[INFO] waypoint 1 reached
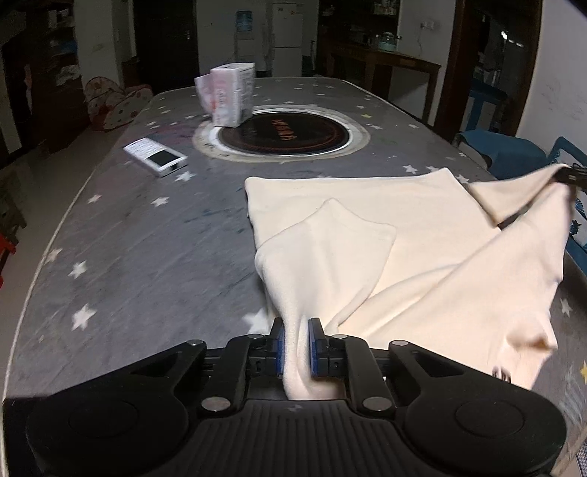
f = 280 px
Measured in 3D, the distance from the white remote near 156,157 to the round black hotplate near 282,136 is 212 millimeters.
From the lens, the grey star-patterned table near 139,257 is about 231 millimeters away.
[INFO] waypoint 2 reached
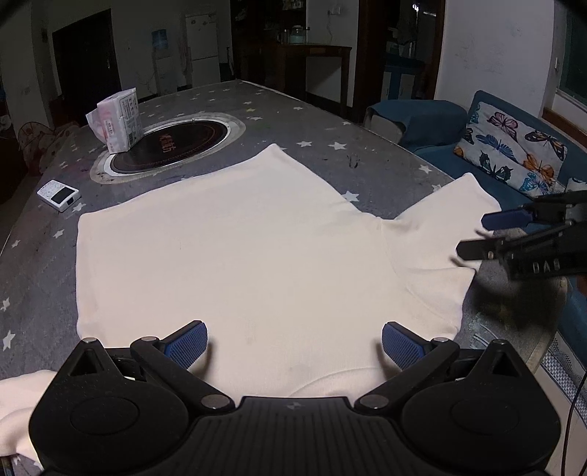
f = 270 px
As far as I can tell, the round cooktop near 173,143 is 439 millimeters from the camera.
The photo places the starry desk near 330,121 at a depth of 484 millimeters.
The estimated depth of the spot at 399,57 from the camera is 2278 millimeters.
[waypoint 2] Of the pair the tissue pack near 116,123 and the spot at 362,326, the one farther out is the tissue pack near 116,123.
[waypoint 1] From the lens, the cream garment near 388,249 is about 221 millimeters away.
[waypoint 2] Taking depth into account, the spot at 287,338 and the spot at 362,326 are 50 millimeters apart.
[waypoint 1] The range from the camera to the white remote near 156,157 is 357 millimeters.
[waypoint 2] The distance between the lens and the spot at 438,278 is 201 millimeters.
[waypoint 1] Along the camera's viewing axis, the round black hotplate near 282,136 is 452 millimeters out.
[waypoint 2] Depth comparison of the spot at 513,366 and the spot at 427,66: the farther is the spot at 427,66.
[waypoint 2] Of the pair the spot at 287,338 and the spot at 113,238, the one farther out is the spot at 113,238.
